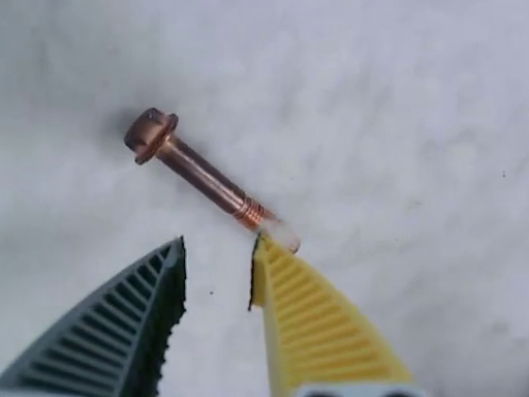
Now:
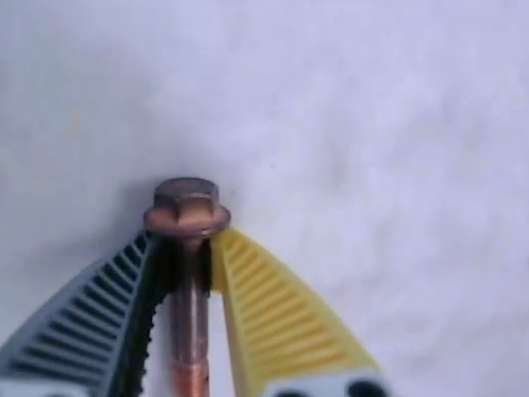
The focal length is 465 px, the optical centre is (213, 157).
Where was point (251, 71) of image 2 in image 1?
[227, 19]
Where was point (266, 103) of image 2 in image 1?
[233, 44]
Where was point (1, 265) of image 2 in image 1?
[25, 126]
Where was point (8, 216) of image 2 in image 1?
[37, 90]
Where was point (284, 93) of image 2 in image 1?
[247, 39]
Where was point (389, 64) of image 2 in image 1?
[320, 33]
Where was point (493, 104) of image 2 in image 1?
[385, 74]
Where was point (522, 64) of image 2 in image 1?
[407, 50]
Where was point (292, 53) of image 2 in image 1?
[256, 12]
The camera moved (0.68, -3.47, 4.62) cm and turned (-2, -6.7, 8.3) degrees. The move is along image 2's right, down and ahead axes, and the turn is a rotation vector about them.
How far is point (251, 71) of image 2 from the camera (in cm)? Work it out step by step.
In image 1: (227, 19)
Lens distortion: small
With the camera's turn undone = (227, 19) rotated by (2, 6.7, -8.3) degrees = (260, -5)
Shift in y = -5 - 71 = -76 px
Pixels from centre = -5 - 157 = -162 px
Depth = (focal length · move down - pixels from centre · move ahead) / shift = (465 · (-3.47) - (-162) · 4.62) / (-76) = (-1613.55 - (-748.44)) / (-76) = -865.11 / (-76) = 11.4 cm
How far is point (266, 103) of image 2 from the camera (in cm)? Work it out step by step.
In image 1: (233, 44)
Lens distortion: small
With the camera's turn undone = (233, 44) rotated by (2, 6.7, -8.3) degrees = (270, 20)
Shift in y = 20 - 103 = -83 px
Pixels from centre = 20 - 157 = -137 px
Depth = (focal length · move down - pixels from centre · move ahead) / shift = (465 · (-3.47) - (-137) · 4.62) / (-83) = (-1613.55 - (-632.94)) / (-83) = -980.61 / (-83) = 11.8 cm
